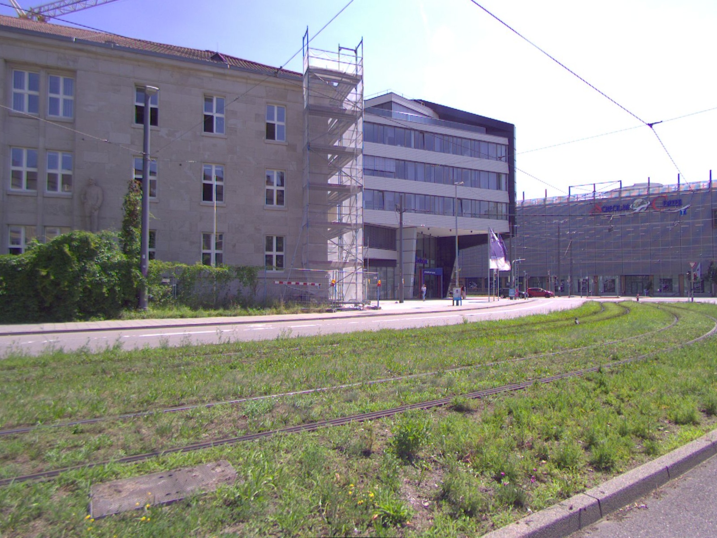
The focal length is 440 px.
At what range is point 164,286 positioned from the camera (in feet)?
61.8

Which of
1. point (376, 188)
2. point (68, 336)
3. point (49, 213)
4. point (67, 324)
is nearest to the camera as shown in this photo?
point (68, 336)

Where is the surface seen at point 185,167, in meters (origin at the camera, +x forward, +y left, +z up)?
(22.63, 8.86, 5.00)

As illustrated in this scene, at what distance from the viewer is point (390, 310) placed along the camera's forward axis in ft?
73.0

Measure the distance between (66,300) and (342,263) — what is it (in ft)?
41.2

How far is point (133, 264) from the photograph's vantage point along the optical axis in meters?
17.3

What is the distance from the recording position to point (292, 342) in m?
10.5

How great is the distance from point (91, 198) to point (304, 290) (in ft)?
35.9

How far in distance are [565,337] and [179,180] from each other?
63.0ft

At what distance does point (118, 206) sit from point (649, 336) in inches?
771

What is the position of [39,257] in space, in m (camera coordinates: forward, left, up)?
(15.53, 11.22, 0.39)

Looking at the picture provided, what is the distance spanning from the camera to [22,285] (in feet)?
51.1

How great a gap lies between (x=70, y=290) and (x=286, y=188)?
1186 cm

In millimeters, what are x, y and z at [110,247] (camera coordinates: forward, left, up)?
(17533, 9862, 810)

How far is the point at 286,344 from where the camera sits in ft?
32.1

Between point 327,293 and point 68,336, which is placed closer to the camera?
point 68,336

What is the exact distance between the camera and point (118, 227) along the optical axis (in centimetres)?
1838

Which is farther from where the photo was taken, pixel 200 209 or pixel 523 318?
pixel 200 209

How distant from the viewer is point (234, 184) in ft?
77.0

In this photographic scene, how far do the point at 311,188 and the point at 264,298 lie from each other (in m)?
7.44

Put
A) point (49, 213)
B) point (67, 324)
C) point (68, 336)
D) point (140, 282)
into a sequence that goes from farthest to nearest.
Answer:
1. point (49, 213)
2. point (140, 282)
3. point (67, 324)
4. point (68, 336)

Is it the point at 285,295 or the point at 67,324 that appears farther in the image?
the point at 285,295

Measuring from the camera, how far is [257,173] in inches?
942
